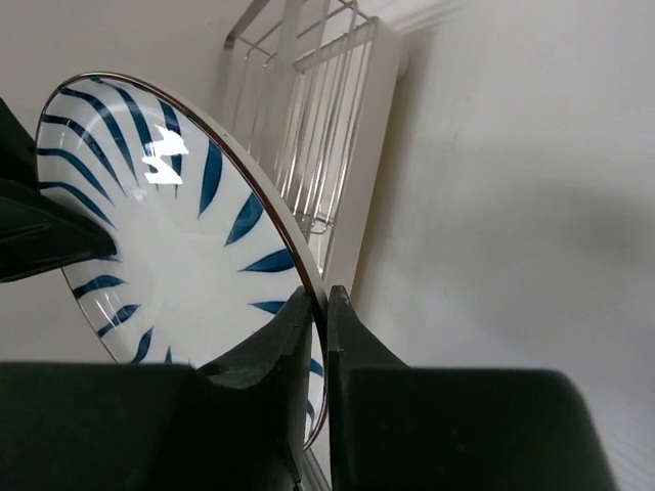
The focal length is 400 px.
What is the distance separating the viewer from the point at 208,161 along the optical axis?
0.16 metres

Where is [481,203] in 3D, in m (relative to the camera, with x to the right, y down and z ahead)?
(0.106, -0.029, 0.293)

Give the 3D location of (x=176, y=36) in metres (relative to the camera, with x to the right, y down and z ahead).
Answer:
(-0.220, -0.283, 0.546)

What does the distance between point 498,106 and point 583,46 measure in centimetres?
6.3

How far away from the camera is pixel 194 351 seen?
224 mm

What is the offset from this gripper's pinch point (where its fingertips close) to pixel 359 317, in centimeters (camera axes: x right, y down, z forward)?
(3.0, 5.9, 27.1)

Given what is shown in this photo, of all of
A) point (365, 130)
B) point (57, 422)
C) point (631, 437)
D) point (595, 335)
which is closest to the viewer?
point (57, 422)

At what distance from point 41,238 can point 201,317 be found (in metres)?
0.11

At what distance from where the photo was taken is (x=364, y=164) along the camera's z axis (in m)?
0.39

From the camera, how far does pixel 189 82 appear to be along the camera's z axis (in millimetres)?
570

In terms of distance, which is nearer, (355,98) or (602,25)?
(602,25)

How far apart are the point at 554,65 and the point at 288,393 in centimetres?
26.9

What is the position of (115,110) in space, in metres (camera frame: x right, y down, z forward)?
(-0.100, -0.059, 0.179)

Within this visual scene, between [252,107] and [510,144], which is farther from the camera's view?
[252,107]

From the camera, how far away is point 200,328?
0.21m

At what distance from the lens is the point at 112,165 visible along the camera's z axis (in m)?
0.20

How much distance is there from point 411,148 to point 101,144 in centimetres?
26.2

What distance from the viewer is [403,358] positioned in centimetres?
34.9

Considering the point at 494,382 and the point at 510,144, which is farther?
the point at 510,144

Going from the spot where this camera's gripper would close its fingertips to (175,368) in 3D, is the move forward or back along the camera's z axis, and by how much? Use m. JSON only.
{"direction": "back", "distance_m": 0.114}

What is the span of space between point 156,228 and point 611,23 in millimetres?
273

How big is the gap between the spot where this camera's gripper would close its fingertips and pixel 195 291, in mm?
86

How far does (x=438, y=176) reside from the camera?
1.108 feet

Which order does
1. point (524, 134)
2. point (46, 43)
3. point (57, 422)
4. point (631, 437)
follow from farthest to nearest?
point (46, 43)
point (524, 134)
point (631, 437)
point (57, 422)

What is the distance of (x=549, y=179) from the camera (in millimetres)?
246

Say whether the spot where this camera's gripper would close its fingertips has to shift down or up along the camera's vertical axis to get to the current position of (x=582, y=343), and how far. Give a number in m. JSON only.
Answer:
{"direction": "down", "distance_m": 0.036}

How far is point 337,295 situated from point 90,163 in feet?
0.52
